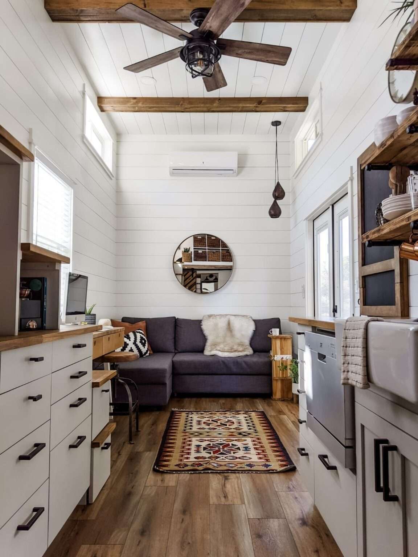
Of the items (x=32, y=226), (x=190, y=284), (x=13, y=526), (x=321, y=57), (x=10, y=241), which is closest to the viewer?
(x=13, y=526)

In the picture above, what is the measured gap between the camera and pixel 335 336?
162 centimetres

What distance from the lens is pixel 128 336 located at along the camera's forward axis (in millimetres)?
4605

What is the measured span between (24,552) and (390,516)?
1093 mm

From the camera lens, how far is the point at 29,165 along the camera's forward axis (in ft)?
8.99

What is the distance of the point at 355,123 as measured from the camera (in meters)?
2.93

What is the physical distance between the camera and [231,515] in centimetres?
205

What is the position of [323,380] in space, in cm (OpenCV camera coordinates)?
(49, 43, 178)

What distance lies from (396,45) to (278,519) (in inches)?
96.9

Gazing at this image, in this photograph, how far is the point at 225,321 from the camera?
5.12 metres

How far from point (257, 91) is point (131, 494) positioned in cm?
388

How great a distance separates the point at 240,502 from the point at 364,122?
8.01ft

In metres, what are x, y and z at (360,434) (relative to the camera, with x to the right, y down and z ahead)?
(0.51, 0.53, 1.41)

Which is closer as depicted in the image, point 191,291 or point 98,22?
point 98,22

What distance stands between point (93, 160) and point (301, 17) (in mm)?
2349

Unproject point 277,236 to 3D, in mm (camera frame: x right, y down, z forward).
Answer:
(896, -552, 5484)

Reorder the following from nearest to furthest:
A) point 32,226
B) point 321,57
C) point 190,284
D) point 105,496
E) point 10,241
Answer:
point 10,241 < point 105,496 < point 32,226 < point 321,57 < point 190,284

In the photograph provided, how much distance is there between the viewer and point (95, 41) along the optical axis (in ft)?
11.4

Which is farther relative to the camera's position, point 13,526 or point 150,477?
point 150,477

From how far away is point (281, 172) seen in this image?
18.1ft

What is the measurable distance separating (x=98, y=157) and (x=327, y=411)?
3.65 m

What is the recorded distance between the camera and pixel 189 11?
9.76ft
